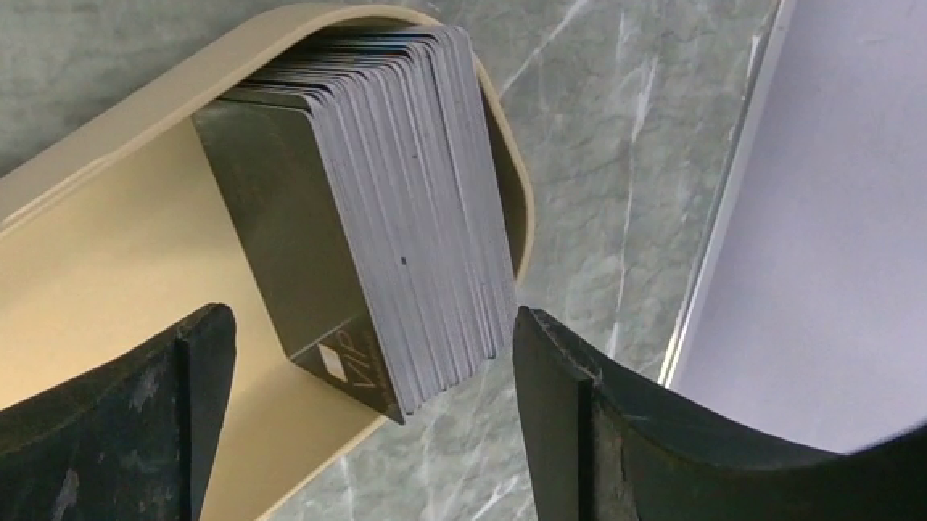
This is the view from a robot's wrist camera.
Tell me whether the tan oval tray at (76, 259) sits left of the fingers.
Yes.
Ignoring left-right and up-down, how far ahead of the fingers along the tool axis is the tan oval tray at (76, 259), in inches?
1.0 in.
